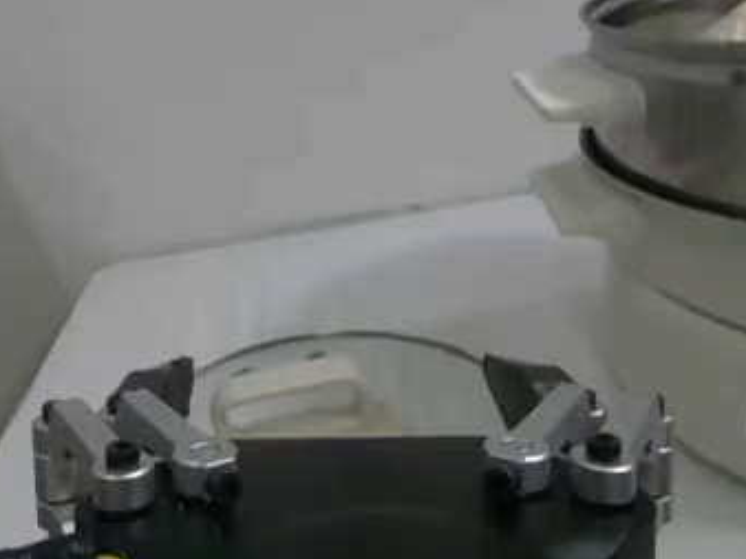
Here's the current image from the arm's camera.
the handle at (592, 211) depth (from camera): 36 cm
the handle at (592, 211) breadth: 4 cm
